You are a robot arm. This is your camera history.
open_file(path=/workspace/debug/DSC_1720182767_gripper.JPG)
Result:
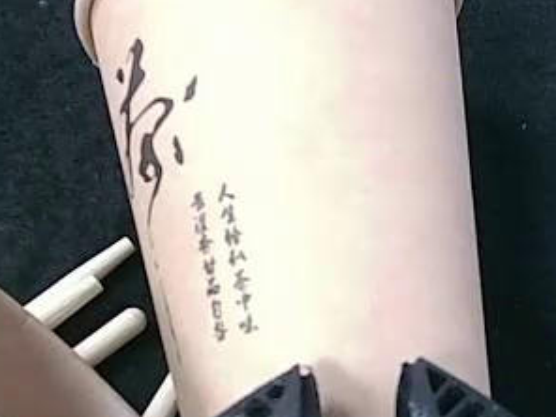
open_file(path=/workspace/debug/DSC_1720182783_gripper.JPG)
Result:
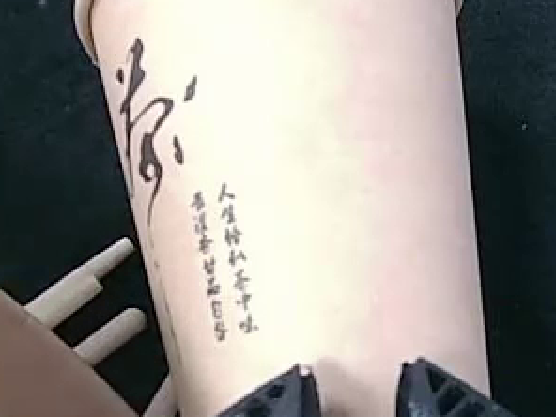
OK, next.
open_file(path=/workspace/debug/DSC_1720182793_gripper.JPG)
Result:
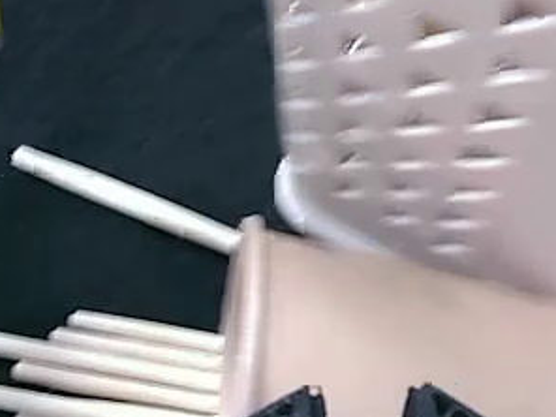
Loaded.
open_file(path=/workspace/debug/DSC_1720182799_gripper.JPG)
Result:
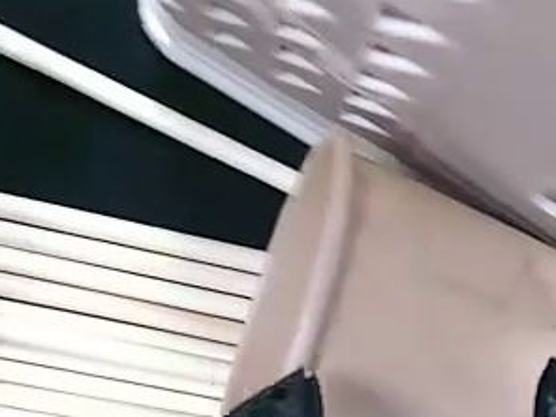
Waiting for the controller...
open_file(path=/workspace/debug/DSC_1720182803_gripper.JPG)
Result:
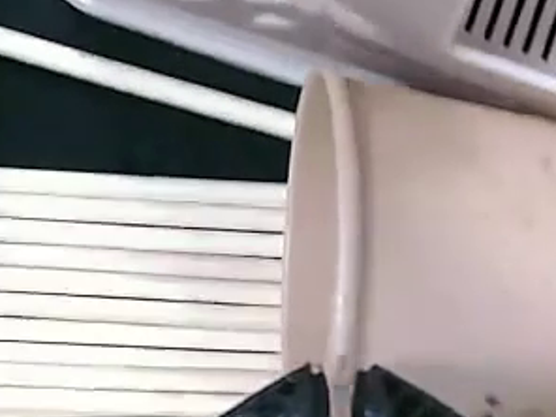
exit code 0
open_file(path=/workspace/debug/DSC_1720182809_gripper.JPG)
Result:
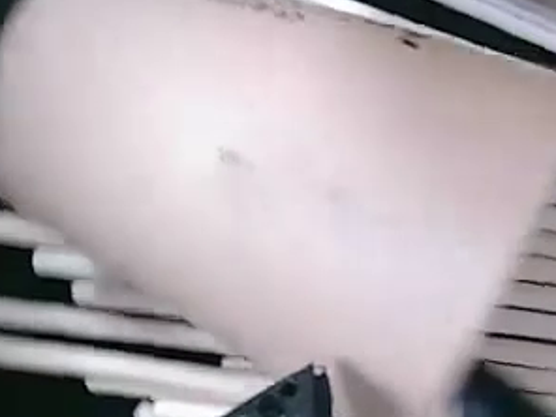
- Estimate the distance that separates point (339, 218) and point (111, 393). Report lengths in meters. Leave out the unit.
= 0.089
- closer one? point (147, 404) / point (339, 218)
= point (339, 218)
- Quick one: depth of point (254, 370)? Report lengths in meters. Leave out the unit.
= 0.190
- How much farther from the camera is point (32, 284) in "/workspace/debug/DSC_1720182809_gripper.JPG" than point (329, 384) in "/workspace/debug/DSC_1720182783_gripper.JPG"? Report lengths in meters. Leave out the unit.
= 0.075
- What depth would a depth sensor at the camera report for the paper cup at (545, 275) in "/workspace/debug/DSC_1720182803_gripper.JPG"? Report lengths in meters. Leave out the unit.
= 0.137
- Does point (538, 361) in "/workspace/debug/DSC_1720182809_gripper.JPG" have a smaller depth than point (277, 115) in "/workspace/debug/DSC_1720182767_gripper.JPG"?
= No
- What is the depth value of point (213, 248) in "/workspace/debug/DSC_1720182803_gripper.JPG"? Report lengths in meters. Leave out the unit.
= 0.202
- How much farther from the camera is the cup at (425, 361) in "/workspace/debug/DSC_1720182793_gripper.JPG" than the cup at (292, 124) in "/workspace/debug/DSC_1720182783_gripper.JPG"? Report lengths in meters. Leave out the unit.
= 0.051
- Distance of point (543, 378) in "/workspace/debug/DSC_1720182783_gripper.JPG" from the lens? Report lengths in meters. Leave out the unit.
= 0.171
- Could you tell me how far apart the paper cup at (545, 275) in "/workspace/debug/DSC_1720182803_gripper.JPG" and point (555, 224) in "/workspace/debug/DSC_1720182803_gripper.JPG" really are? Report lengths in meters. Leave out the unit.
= 0.009
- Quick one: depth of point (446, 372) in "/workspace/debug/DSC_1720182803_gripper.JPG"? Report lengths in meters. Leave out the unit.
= 0.132
